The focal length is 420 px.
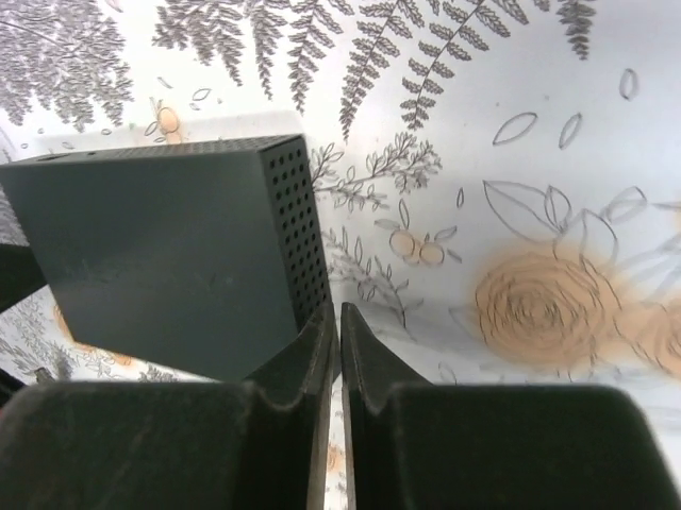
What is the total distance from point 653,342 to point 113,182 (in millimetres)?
185

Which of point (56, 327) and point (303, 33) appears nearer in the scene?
point (303, 33)

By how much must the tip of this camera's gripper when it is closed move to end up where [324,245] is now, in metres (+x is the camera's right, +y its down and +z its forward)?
(-0.005, -0.024, 0.007)

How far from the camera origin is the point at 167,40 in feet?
0.488

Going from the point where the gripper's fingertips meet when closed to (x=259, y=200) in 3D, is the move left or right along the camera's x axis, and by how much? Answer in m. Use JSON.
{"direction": "left", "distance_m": 0.024}

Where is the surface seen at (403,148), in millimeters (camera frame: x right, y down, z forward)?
(19, -34, 127)

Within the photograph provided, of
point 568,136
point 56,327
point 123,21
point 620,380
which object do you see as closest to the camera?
point 568,136

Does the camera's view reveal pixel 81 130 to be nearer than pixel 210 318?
No

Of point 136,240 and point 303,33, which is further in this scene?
point 136,240

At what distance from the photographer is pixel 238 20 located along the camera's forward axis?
133mm

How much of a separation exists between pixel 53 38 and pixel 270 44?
110mm

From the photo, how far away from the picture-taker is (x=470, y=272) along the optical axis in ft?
0.441

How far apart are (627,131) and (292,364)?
0.318 ft

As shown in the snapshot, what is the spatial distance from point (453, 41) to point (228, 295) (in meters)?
0.110

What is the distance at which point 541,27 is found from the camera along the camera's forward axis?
3.90 inches

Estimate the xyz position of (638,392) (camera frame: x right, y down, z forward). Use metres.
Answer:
(0.091, 0.041, 0.126)

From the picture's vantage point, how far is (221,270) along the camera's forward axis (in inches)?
5.87

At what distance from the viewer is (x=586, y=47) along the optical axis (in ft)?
0.318

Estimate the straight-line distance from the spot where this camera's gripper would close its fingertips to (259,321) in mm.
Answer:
29

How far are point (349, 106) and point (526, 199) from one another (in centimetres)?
5.9

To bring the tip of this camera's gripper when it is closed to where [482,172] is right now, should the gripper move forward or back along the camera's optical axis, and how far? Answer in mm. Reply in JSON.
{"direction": "back", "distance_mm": 30}

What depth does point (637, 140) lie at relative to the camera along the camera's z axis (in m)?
0.100

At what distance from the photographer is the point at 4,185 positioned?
0.185 metres

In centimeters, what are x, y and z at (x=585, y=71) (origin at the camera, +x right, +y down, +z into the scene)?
(5.9, -4.5, 9.9)

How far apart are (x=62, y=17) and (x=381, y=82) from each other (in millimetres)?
140

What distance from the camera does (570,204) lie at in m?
0.113

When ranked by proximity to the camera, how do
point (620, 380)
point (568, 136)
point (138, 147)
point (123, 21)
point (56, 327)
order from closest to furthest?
1. point (568, 136)
2. point (620, 380)
3. point (123, 21)
4. point (138, 147)
5. point (56, 327)
